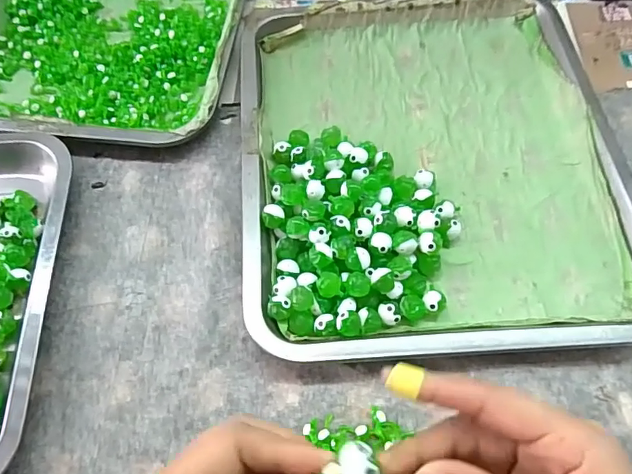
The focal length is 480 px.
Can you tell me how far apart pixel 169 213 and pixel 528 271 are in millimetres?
253

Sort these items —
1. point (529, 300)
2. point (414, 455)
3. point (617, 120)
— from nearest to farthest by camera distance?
point (414, 455)
point (529, 300)
point (617, 120)

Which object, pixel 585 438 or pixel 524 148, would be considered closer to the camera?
pixel 585 438

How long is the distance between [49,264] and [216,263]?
0.363 feet

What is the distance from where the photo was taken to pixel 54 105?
0.39m

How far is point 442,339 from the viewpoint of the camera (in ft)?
0.93

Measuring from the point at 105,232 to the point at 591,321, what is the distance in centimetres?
32.6

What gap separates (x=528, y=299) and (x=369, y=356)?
11.3cm

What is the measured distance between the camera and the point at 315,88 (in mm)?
408

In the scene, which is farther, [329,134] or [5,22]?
[5,22]

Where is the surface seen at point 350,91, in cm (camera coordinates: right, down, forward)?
(2.7, -11.9, 40.6)

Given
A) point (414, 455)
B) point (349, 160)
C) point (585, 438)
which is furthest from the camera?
point (349, 160)

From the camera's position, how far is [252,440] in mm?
179

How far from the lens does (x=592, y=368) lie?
29.4 cm

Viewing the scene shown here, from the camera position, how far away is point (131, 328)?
30.4 cm

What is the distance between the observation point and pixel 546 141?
1.234ft

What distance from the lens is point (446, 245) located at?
0.34 meters

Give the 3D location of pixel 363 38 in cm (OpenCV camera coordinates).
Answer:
(3.9, -17.2, 43.1)

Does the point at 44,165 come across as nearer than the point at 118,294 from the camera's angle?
No

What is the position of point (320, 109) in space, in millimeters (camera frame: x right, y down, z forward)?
(2, -103, 396)

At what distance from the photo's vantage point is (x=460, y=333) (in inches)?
11.23

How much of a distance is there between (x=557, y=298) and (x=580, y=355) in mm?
37

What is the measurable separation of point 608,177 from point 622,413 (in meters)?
0.15
